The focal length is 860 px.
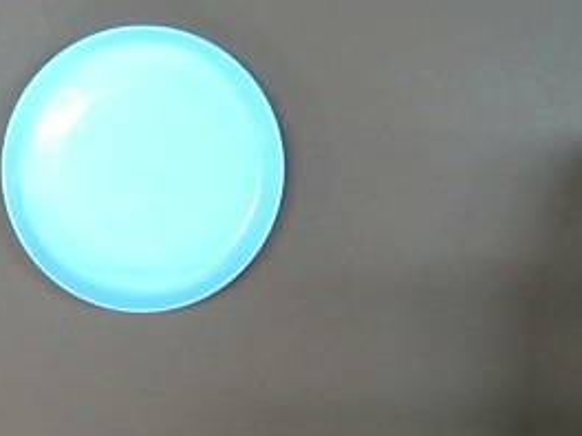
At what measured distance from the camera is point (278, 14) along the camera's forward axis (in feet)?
1.93

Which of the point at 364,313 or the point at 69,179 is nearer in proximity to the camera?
the point at 69,179

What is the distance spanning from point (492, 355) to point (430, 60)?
0.675ft

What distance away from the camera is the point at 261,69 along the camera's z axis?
1.933 ft

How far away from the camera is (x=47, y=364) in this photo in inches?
22.70

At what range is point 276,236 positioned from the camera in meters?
0.60

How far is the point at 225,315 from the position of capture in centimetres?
59.4

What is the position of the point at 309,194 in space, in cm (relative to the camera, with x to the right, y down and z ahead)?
(1.1, -1.4, 59.8)

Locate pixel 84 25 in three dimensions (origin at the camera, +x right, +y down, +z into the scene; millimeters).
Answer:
(-136, -127, 570)

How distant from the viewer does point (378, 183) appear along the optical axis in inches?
23.80

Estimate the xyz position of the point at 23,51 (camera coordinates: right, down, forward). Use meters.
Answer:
(-0.177, -0.111, 0.565)

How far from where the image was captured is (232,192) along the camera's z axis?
0.58 meters

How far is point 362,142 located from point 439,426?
20.7 centimetres

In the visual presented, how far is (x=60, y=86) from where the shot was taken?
1.828 feet

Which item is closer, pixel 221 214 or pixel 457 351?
pixel 221 214

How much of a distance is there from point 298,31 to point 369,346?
0.714ft

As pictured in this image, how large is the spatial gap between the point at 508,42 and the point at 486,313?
0.18m

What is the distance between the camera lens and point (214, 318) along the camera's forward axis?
1.945 feet

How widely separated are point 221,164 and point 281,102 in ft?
0.19

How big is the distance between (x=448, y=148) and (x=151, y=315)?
0.23 metres
